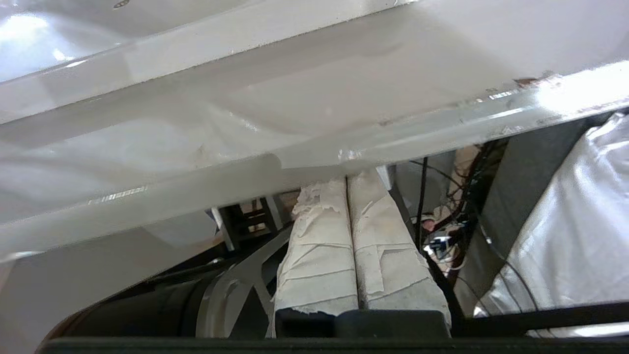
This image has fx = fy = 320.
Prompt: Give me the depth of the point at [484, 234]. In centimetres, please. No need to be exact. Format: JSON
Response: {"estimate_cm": 102}

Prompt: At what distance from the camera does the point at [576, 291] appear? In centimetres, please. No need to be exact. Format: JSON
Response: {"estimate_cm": 65}

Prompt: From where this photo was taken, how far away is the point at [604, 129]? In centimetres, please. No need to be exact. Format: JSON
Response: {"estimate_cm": 54}

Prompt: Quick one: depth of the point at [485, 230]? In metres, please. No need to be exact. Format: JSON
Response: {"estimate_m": 1.01}

